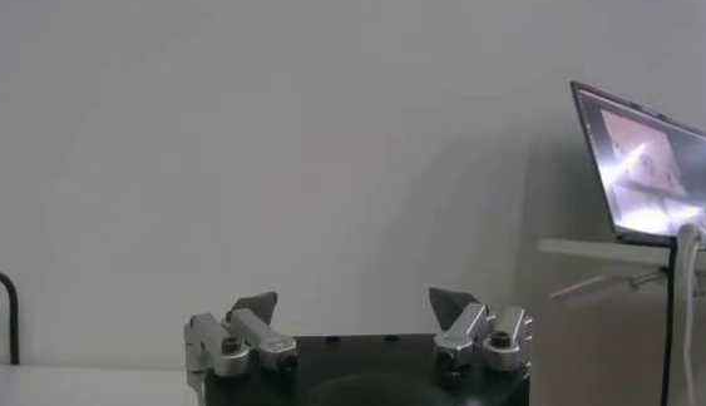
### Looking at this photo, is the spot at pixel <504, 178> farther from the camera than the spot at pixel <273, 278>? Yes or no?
yes

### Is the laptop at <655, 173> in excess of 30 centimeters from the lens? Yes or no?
yes

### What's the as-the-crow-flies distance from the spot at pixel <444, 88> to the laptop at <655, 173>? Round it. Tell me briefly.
I'd say 33 centimeters.

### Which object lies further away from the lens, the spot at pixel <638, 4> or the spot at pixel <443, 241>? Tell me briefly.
The spot at pixel <638, 4>.

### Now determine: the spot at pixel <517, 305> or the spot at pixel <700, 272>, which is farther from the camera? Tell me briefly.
The spot at pixel <517, 305> is further away.

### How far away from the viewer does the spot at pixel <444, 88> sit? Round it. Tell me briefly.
I'd say 60 centimeters.

